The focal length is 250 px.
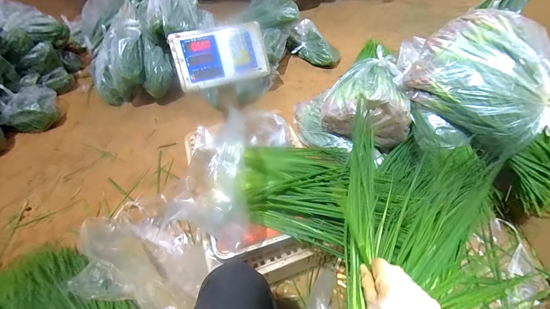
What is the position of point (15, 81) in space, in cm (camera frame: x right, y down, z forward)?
(-125.4, -35.3, 121.8)

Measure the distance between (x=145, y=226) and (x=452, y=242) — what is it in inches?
40.60

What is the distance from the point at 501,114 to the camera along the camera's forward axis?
2.188 feet

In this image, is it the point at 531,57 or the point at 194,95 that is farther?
the point at 194,95

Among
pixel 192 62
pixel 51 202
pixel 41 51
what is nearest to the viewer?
pixel 192 62

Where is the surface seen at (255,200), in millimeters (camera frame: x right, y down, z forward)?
(-46, 110, 609)

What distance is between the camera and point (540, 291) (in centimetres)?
74.5

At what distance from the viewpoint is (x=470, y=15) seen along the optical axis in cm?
76.3

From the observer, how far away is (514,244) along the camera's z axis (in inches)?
31.73

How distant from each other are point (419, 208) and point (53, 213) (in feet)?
4.433

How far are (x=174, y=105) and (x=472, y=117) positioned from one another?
1.153 meters

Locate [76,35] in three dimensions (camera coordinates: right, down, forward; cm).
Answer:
(-121.1, -72.5, 153.9)

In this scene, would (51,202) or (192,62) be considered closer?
(192,62)

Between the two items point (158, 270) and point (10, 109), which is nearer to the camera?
point (158, 270)

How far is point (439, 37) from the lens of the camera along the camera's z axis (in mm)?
787

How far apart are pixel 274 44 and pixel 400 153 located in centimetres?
81.3

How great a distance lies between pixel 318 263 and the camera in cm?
78.8

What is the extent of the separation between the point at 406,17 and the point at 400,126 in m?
1.439

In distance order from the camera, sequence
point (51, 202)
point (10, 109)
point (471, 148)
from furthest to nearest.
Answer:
point (10, 109) > point (51, 202) > point (471, 148)

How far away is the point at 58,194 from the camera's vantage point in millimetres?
1032

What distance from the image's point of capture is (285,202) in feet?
2.037

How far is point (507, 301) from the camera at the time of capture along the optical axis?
2.352 feet

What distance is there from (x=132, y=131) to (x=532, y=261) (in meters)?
1.580
